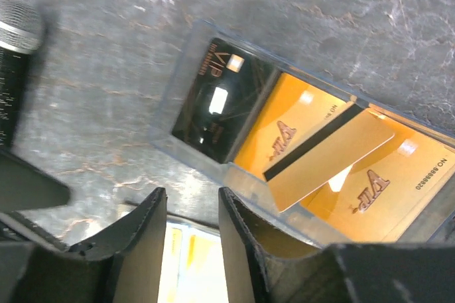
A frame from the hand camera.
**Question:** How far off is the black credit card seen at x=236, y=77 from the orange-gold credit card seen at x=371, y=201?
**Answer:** Close to 0.133 meters.

